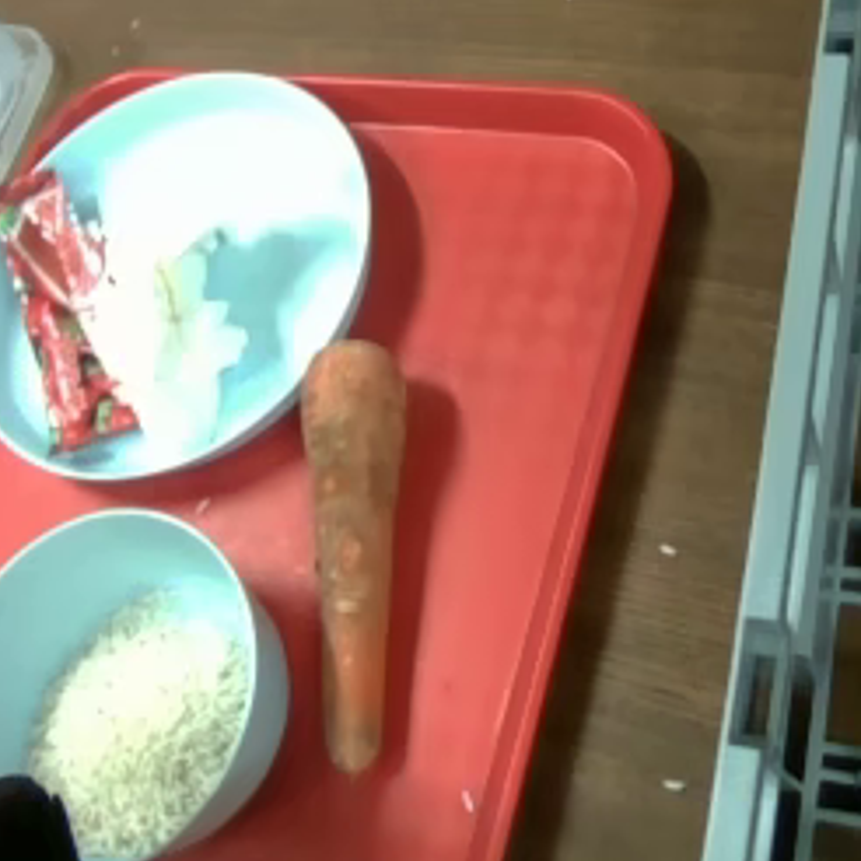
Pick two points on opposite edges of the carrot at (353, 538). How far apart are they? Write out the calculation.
True size ≈ 14.3 cm
Edge pixels: (353, 341), (353, 771)
Size in pixels = 771 − 341 = 430 px
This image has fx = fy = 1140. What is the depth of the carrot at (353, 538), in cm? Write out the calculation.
Distance from the camera = focal length × true size ÷ size in pixels = 1140 × 14.3 ÷ 430 = 37.9 cm
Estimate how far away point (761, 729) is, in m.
0.26
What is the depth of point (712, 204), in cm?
42.4
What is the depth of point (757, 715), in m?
0.26
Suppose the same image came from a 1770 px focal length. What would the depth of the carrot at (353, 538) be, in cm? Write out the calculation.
Distance from the camera = focal length × true size ÷ size in pixels = 1770 × 14.3 ÷ 430 = 58.9 cm
